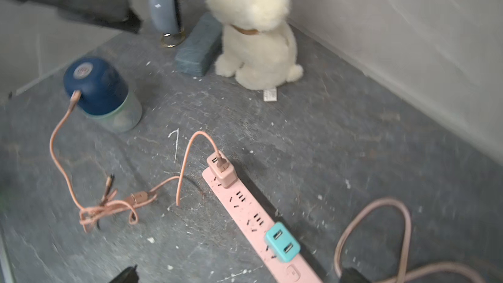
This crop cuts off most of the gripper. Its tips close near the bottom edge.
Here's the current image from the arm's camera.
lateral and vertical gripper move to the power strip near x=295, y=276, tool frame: 2.7 in right / 6.4 in down.
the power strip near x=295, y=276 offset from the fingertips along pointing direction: 4.6 in.
